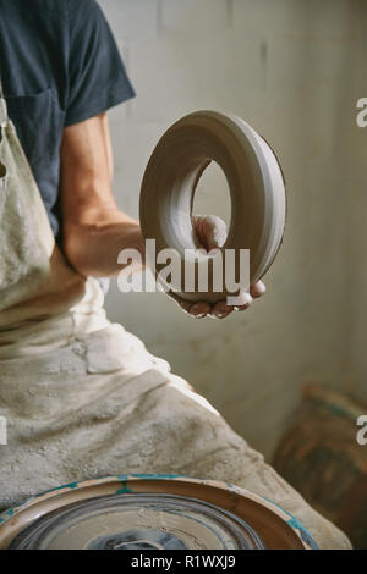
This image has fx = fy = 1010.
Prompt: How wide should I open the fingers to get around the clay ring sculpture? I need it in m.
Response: 0.24 meters

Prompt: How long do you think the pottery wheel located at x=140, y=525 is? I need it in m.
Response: 0.27 meters

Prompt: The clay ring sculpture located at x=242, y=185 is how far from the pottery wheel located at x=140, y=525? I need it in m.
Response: 0.44 meters

